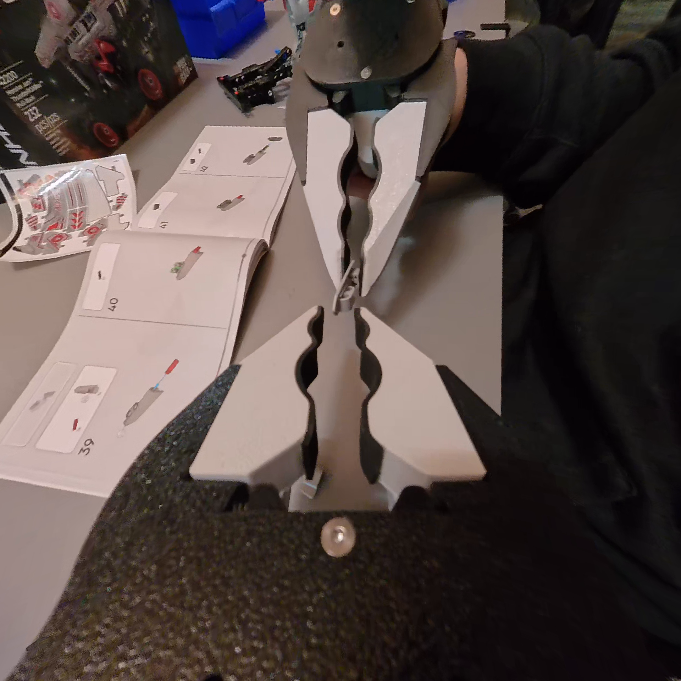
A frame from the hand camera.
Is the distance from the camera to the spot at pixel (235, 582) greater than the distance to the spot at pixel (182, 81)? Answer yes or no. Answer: No.
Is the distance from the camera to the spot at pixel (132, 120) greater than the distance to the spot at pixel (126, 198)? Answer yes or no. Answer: Yes.
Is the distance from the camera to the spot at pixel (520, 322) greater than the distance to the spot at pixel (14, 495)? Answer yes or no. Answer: Yes.
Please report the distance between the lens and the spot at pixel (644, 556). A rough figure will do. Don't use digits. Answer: Fifteen centimetres.
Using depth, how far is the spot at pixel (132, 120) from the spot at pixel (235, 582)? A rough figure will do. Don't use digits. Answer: Forty-eight centimetres.
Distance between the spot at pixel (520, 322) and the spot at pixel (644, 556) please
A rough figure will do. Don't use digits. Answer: Fifteen centimetres.
